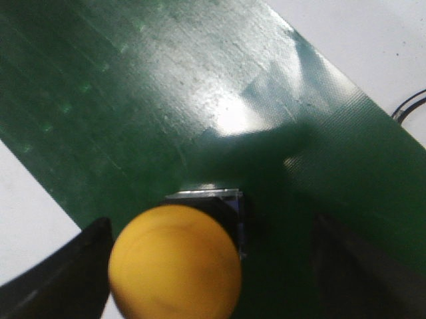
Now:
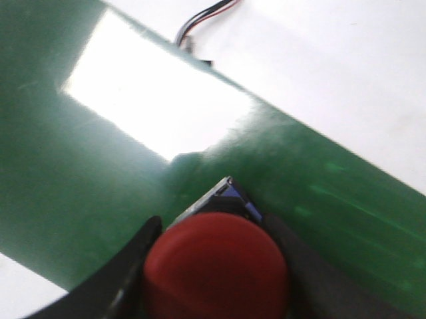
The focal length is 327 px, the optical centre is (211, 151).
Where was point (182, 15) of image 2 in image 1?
[403, 80]
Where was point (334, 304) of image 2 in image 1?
on the gripper
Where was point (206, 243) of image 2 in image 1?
moved
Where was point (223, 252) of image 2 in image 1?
moved
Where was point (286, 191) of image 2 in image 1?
out of view
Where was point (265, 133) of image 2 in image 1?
out of view
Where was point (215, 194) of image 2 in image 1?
moved
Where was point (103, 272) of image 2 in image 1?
on the gripper
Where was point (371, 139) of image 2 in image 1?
out of view
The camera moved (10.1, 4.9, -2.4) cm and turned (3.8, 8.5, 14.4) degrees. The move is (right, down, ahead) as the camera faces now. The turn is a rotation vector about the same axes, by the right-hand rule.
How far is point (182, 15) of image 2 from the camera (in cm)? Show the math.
In image 1: (403, 80)
Lens distortion: small
Without the rotation = (403, 80) rotated by (-3.8, -8.5, -14.4) degrees = (322, 70)
Parallax in x = 322 - 182 = 140 px
Pixels from centre = 322 - 211 = 111 px
Depth = (focal length · move right - pixels from centre · move ahead) / parallax = (327 · 10.1 - 111 · (-2.4)) / 140 = (3302.7 - (-266.4)) / 140 = 3569.1 / 140 = 25.5 cm
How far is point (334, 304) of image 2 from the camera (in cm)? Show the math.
In image 1: it moves with the camera, so can't triangulate
Depth by eye ≈ 6.4 cm
